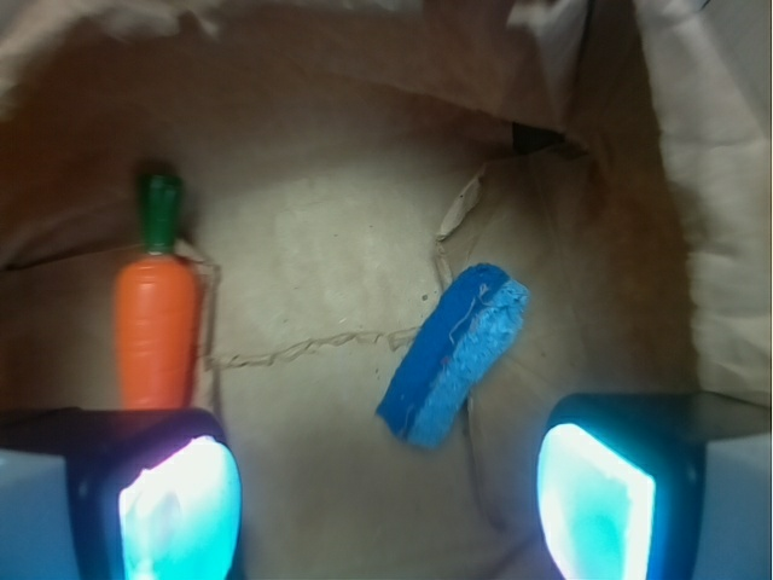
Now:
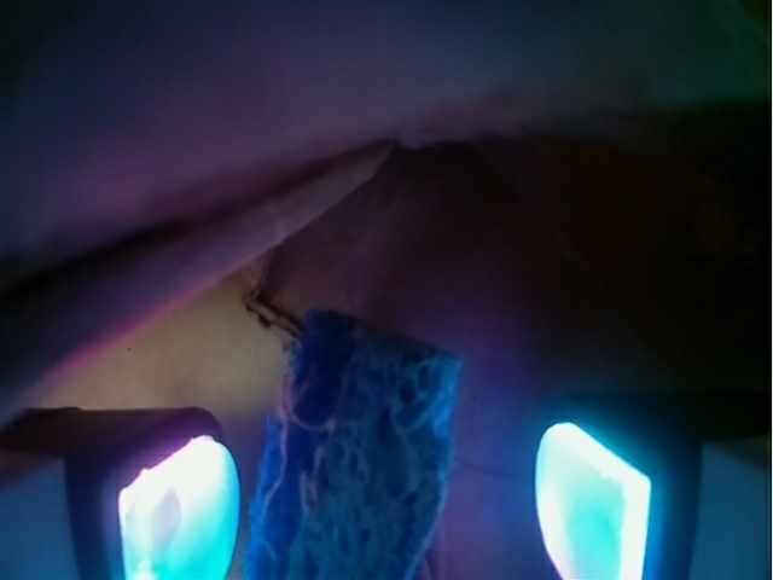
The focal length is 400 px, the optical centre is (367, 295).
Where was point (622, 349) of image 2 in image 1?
[568, 325]
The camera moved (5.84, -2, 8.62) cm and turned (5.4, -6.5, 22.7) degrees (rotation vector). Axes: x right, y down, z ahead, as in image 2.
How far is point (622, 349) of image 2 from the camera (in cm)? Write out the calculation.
Same point in image 1: (568, 325)
Lens distortion: too large to triangulate
Depth ~ 6.9 cm
